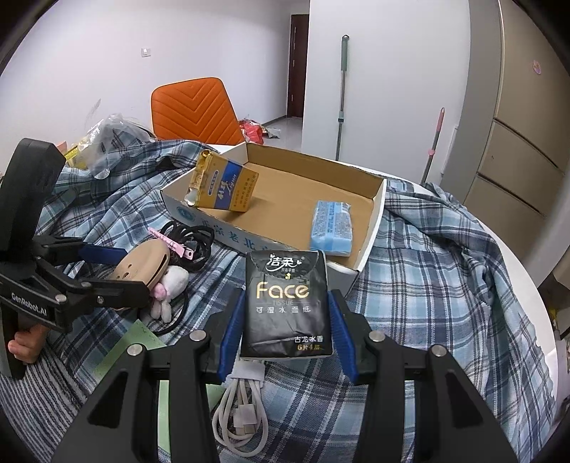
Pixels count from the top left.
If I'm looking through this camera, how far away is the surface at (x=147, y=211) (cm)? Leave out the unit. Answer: 26.1
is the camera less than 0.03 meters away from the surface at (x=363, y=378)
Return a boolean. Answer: False
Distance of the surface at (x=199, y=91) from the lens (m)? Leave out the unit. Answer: 0.742
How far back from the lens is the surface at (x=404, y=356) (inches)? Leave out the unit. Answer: 2.6
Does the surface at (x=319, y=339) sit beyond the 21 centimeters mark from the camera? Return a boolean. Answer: False
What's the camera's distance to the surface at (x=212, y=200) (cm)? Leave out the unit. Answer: 21.6
